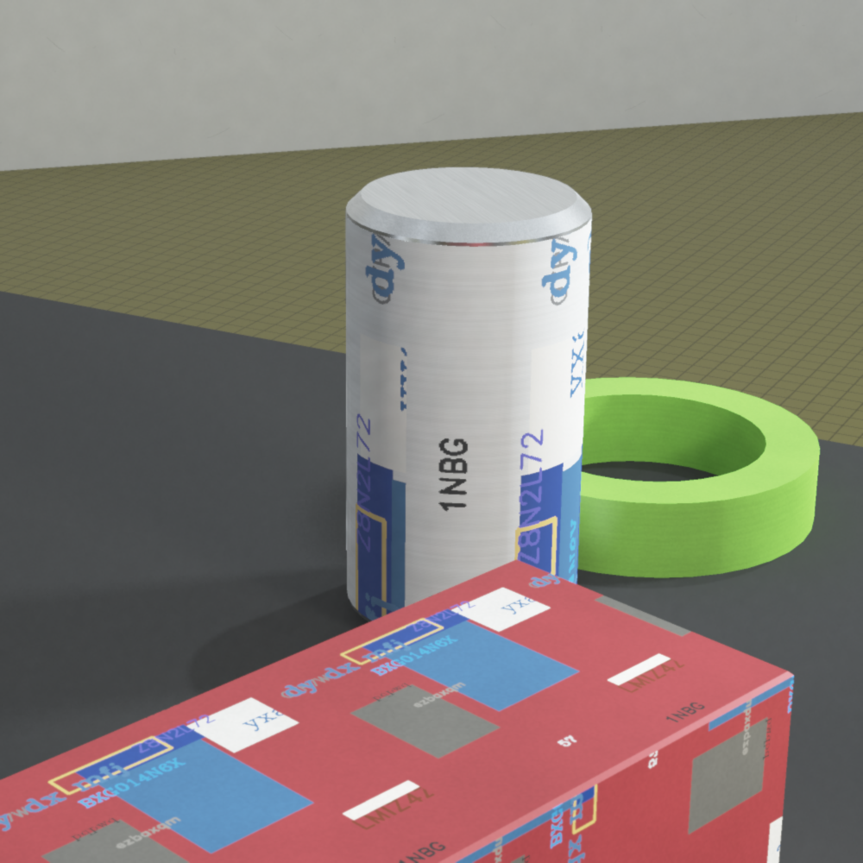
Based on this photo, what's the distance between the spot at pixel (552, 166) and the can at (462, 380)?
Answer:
about 3.15 m
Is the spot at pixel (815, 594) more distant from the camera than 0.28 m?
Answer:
yes
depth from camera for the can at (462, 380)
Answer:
about 0.55 m
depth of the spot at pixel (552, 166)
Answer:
about 3.67 m
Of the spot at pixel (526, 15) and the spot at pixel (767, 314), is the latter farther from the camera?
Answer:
no
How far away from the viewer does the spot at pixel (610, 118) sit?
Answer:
about 3.93 m
